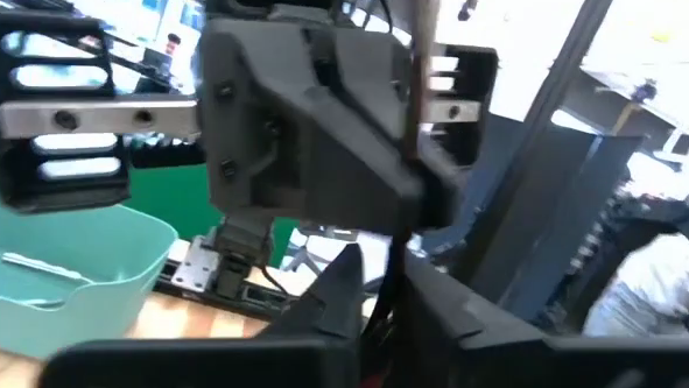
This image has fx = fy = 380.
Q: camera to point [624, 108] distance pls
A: It's about 146.5 inches away.
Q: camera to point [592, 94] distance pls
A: It's about 149.8 inches away.
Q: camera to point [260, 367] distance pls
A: It's about 1.4 inches away.
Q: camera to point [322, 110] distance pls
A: It's about 3.8 inches away.
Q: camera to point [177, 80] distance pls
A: It's about 155.9 inches away.
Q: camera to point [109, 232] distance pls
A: It's about 20.3 inches away.
